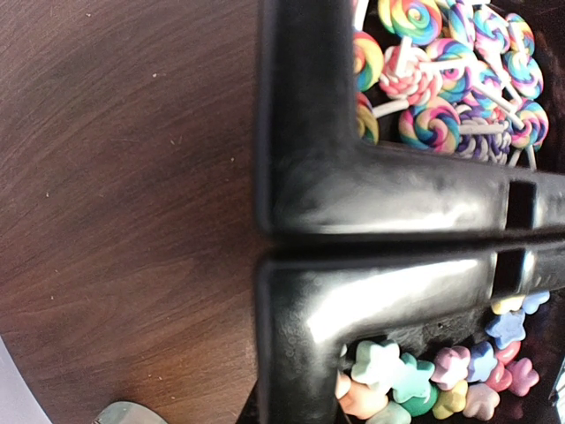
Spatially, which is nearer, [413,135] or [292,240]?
[292,240]

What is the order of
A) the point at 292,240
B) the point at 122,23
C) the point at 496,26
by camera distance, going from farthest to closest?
the point at 122,23 > the point at 496,26 > the point at 292,240

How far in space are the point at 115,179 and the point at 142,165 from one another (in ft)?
0.08

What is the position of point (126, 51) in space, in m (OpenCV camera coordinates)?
(-0.128, -0.133, 0.184)

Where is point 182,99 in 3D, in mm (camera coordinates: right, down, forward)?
(-76, -86, 188)

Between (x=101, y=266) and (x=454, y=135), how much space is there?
23.9 centimetres

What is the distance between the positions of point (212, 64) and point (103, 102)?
9.0 cm

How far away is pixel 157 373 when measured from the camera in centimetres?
19.8

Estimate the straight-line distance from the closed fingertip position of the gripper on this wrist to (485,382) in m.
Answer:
0.12

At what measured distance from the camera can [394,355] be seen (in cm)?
11.1

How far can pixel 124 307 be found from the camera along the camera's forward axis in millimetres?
195

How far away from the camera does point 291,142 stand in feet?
0.14

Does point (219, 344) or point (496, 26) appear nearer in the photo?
point (496, 26)

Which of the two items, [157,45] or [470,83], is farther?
[157,45]

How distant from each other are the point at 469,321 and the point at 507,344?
0.03 meters

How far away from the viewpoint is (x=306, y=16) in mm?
43

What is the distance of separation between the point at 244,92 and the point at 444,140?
136 millimetres

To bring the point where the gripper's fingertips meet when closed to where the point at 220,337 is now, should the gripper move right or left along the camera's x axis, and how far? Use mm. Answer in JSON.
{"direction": "left", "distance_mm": 51}

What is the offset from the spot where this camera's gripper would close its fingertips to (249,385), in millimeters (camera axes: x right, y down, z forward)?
(-32, 72, 108)

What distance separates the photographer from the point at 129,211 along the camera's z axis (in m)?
0.19

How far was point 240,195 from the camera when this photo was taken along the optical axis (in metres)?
0.19

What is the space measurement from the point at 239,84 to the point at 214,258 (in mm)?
121

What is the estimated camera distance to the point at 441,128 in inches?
4.37

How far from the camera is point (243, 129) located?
19.2cm

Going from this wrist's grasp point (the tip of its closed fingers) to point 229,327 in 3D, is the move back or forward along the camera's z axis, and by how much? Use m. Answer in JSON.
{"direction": "forward", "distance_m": 0.105}

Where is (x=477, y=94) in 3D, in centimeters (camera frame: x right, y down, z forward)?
(8.8, -5.9, 11.2)

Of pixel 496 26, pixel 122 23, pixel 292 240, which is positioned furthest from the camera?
pixel 122 23
